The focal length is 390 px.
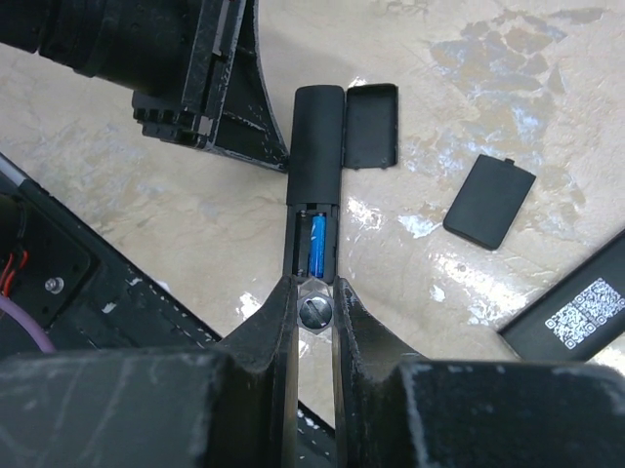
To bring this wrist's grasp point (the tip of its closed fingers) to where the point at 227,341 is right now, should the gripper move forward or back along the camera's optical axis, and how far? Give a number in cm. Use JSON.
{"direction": "back", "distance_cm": 6.4}

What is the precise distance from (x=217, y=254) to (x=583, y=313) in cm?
23.9

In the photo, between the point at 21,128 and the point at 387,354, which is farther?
the point at 21,128

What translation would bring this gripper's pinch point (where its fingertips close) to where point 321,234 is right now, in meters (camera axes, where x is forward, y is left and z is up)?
(0.112, -0.002, 0.022)

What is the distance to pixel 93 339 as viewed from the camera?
29.4 centimetres

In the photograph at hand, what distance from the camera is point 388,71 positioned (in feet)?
0.959

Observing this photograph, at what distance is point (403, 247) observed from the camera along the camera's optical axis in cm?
25.8

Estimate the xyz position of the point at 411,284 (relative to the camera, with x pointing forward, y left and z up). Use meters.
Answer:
(0.251, -0.060, -0.029)

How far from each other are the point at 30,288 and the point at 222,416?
35.9cm

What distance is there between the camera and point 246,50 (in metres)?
0.220

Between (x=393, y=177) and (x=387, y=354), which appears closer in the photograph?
(x=387, y=354)

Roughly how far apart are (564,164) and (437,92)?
0.099 meters

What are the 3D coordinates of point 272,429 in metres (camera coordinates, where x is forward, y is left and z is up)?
(0.061, 0.008, -0.030)

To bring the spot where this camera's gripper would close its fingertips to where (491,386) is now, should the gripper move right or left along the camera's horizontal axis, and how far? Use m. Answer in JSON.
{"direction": "right", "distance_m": 0.016}

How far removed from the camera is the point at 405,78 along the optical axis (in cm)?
28.7

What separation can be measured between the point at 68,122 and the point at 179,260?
7.72 inches

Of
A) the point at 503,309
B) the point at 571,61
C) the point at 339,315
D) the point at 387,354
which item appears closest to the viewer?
the point at 387,354

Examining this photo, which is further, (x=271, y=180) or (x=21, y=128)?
(x=21, y=128)

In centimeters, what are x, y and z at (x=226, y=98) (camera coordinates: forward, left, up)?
(22.2, 5.5, 8.2)

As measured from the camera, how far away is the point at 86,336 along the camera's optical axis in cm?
29.6

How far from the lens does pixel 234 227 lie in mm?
292

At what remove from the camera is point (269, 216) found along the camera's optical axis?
0.288 m

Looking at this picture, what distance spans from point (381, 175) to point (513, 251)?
0.100m

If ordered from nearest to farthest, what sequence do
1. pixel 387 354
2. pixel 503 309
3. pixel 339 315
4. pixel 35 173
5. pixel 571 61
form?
pixel 387 354, pixel 339 315, pixel 503 309, pixel 571 61, pixel 35 173

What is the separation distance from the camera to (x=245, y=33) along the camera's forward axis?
0.216 m

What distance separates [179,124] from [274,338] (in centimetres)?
14.9

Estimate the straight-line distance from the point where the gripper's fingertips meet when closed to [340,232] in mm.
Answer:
125
